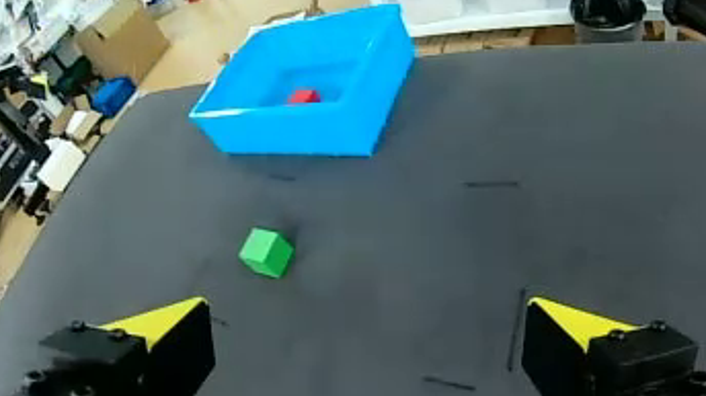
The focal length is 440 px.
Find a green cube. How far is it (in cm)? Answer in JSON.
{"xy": [265, 251], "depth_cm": 34.7}
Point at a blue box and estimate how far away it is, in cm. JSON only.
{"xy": [347, 122], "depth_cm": 38.4}
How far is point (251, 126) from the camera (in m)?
0.44
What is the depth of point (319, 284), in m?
0.34
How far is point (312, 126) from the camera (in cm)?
40.6
